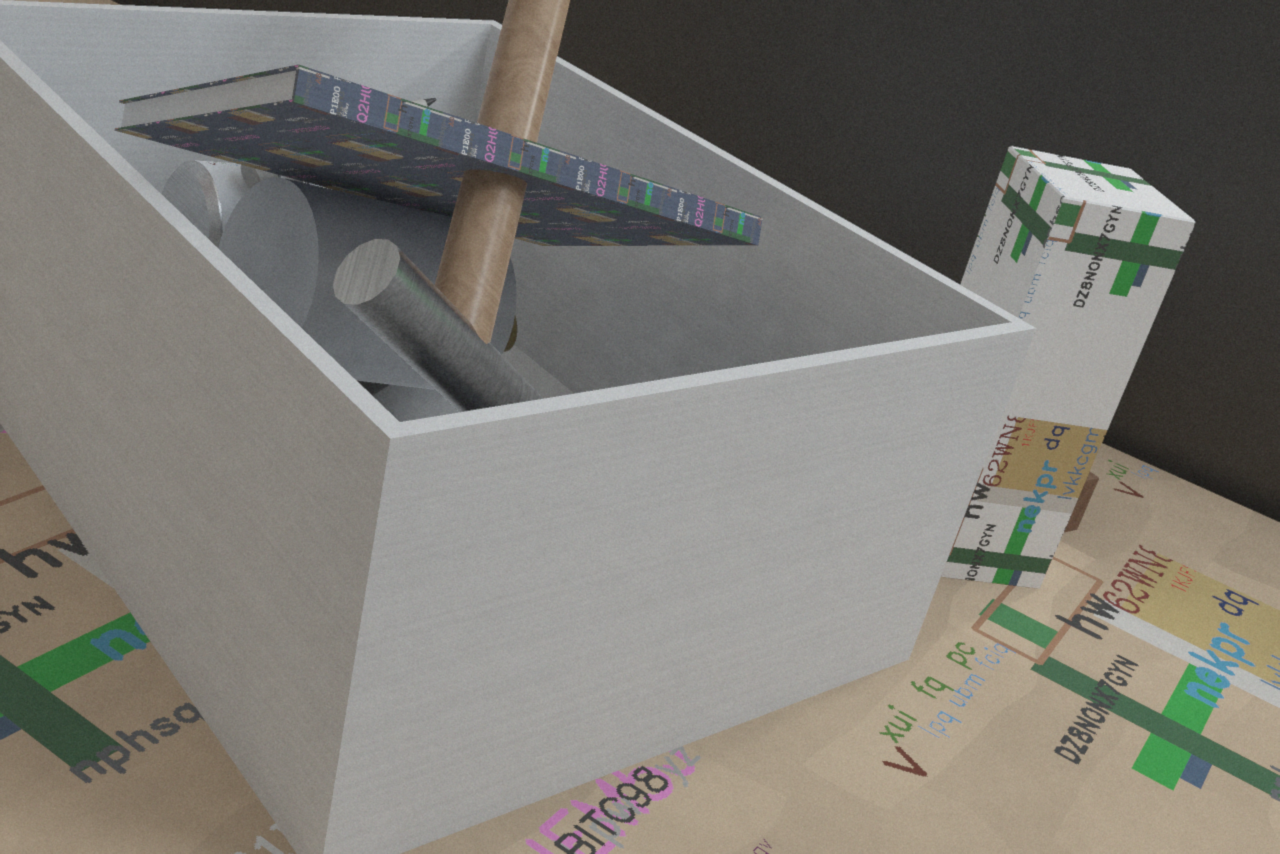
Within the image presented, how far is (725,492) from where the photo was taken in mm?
505

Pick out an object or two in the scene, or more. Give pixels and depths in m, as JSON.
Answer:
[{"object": "hammer", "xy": [474, 240], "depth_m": 0.538}]

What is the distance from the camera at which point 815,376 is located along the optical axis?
0.504 m

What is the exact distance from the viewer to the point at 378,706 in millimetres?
446

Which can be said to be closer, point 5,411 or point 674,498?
point 674,498

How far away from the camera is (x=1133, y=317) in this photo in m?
0.670

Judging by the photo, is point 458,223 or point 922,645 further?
point 922,645

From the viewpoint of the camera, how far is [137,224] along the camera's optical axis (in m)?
0.508

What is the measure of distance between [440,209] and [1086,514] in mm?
412

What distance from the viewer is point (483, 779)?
0.500 m

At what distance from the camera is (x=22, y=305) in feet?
2.024

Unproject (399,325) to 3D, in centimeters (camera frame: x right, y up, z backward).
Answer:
(-8.2, 3.5, -49.1)

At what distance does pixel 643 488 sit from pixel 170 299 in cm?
17.6

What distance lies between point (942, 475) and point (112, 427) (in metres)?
0.331

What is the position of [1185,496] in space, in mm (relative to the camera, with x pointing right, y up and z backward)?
(333, -42, -882)

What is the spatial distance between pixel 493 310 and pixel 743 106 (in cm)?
52.6

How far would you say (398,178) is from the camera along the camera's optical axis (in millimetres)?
606

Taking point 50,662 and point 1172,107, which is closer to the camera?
point 50,662
